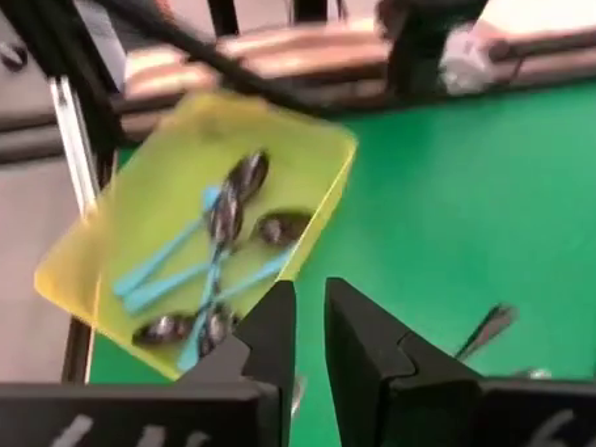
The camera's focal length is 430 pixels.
farther object (the yellow bin seen at <208, 231> | pixel <482, 22>)	Pixel <482, 22>.
estimated depth of pixel <545, 15>	21.2 in.
camera-to-pixel <388, 176> distance	17.6 in.
camera-to-pixel <518, 159> distance	17.8 in.
